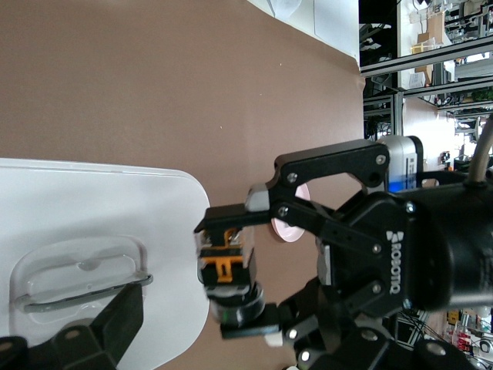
Prompt: Determine how far the end effector tips are from the box at 92,205. Measure in millimeters. A rough figure will do.
Response: The box at 92,205 is 196 millimetres away.

Prompt: Straight-line distance, gripper fingertips to the switch at 226,272? Measure in millimeters. A rough figure will do.
Response: Close to 18 millimetres.

